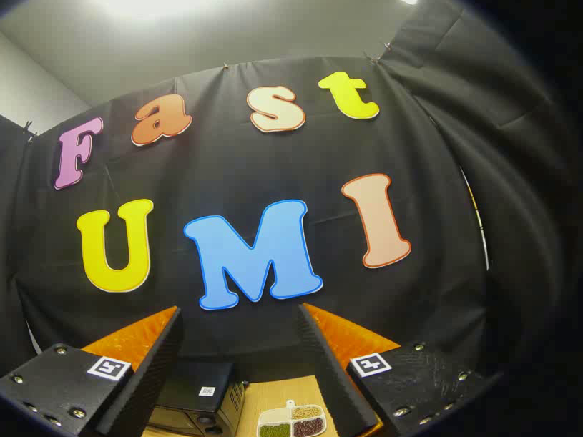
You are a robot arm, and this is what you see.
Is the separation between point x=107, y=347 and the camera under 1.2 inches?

Nope.

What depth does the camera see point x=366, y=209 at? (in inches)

I'd say 24 inches.

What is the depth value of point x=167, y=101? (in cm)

Its depth is about 62 centimetres.

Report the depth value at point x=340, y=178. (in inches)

Roughly 25 inches from the viewpoint.

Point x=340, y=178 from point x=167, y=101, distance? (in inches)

It's about 26 inches.

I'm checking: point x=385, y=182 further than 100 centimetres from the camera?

Nope.

